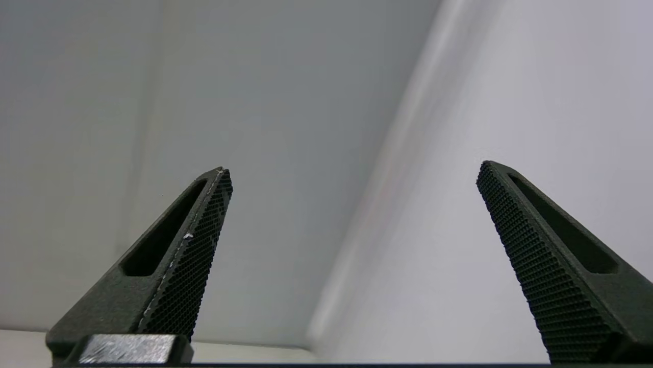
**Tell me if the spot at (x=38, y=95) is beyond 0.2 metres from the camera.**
yes

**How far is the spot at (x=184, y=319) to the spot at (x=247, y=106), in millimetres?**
~466 millimetres

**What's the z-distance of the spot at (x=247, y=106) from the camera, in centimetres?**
It's roughly 51.3 centimetres from the lens.

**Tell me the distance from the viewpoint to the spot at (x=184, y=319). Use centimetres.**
That's 8.4 centimetres.

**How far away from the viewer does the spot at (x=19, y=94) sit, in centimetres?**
About 43.6 centimetres.

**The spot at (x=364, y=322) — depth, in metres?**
It's 0.609 metres away.

